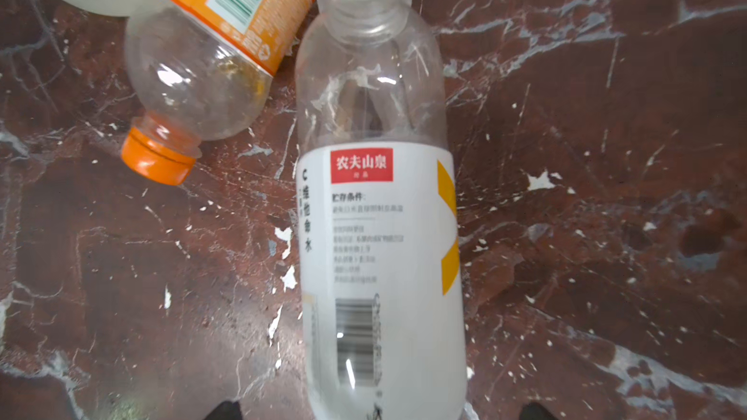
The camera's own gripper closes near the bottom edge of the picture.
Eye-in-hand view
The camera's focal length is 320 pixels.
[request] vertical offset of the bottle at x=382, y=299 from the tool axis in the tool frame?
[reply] 22 mm up
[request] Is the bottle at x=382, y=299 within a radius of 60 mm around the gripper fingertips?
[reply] yes
